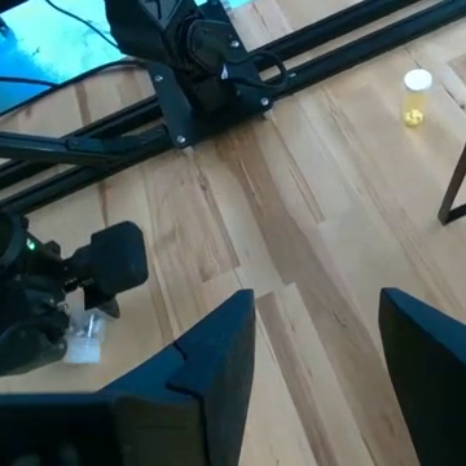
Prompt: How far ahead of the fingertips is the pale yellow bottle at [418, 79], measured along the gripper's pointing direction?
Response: About 0.351 m along the axis.

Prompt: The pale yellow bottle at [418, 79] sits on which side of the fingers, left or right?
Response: Right for the pale yellow bottle at [418, 79].

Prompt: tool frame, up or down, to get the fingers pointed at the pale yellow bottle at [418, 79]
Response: Shift up.

